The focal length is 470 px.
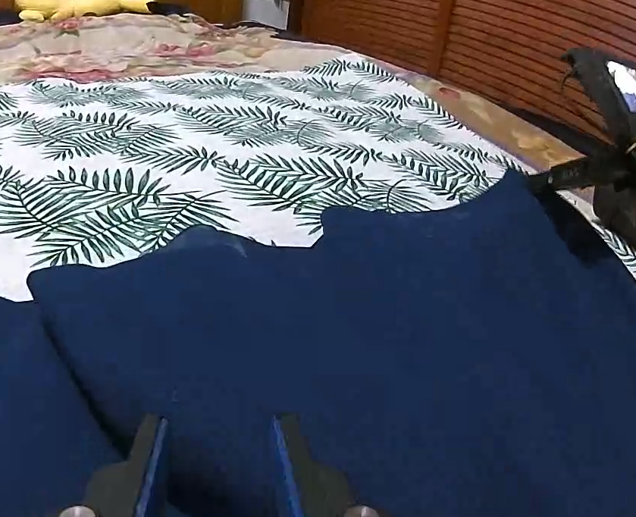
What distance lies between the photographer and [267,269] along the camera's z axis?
10.31 inches

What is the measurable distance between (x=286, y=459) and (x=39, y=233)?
0.928 feet

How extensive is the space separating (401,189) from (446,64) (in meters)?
0.809

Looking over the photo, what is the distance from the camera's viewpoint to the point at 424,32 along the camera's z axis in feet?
3.758

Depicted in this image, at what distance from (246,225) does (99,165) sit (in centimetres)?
17.5

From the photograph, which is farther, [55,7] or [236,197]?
[55,7]

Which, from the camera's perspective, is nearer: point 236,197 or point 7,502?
point 7,502

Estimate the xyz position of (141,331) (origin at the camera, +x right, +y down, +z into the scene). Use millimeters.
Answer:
(-75, 31, 186)

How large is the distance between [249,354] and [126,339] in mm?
53

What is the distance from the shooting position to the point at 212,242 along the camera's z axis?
0.883 feet

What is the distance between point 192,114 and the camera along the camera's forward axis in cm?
58.4

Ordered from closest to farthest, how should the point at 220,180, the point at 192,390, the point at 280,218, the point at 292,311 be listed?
the point at 192,390 → the point at 292,311 → the point at 280,218 → the point at 220,180

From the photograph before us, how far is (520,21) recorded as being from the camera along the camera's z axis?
0.896 meters

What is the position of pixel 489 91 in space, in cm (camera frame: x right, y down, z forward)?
(42.4, -40.2, 102.0)

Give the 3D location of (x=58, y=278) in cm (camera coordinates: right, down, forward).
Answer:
(-12.7, 0.8, 20.5)

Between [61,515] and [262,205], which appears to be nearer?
[61,515]

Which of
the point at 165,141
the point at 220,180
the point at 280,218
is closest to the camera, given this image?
the point at 280,218

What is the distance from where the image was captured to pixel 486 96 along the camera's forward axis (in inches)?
40.66

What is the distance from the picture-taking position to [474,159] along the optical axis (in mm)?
625

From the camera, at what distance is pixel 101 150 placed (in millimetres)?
442

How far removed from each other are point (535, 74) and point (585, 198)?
0.460 m

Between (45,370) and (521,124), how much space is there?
2.690ft

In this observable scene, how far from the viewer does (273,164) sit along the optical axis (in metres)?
0.471
